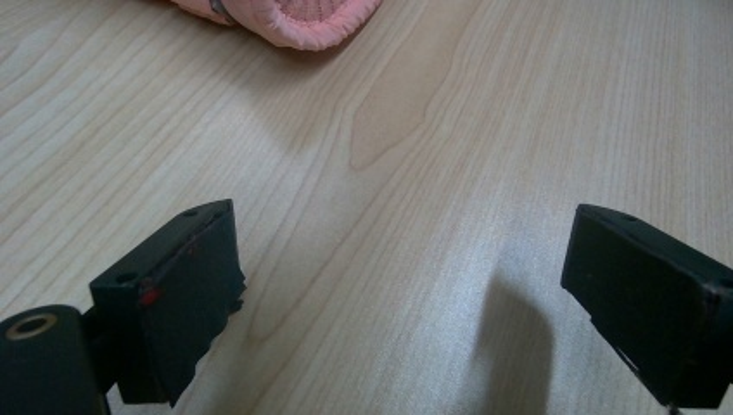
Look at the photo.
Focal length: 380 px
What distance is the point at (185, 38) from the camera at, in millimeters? The point at (185, 38) sits about 144 mm away.
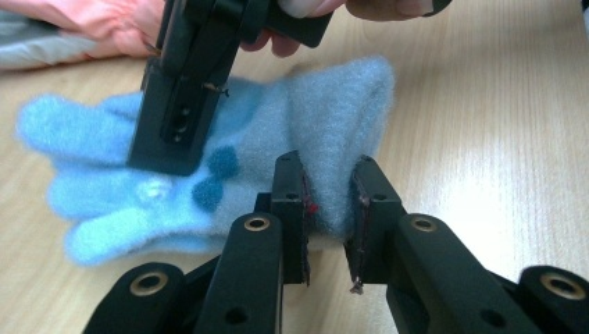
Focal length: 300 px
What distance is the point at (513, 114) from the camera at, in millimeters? The point at (513, 114) sits about 161 mm away.
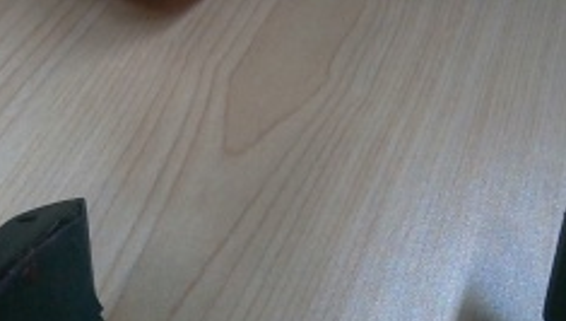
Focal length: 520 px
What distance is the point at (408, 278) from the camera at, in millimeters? The point at (408, 278) sits about 107 mm away.
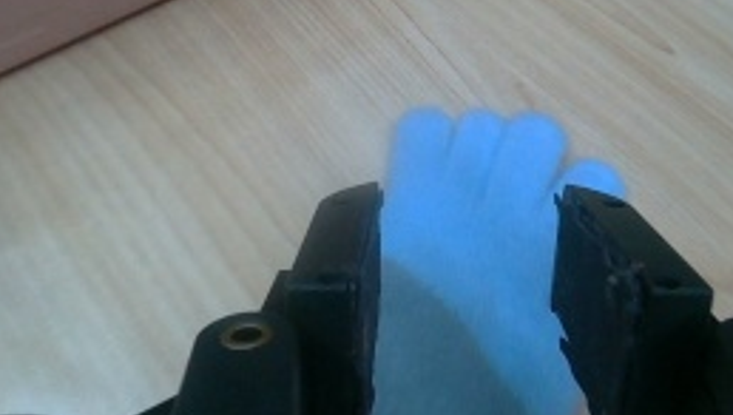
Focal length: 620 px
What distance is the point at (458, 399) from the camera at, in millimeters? The point at (458, 399) sits about 161 mm away.
